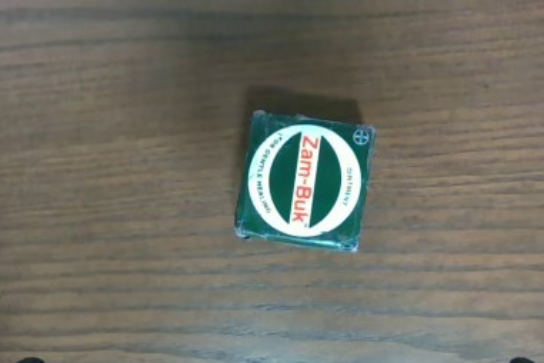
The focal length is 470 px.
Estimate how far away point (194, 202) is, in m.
0.259
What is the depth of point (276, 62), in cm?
25.9
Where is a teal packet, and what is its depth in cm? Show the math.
Location: (303, 193)
Endpoints: (296, 243), (313, 119)
Apparent size = sqrt((313 - 296)^2 + (243 - 119)^2) = 125 px
True size: about 6.2 cm
Distance from the camera = focal length * true size / apparent size = 470 * 6.2 / 125 = 23.3 cm
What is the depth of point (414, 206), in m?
0.253
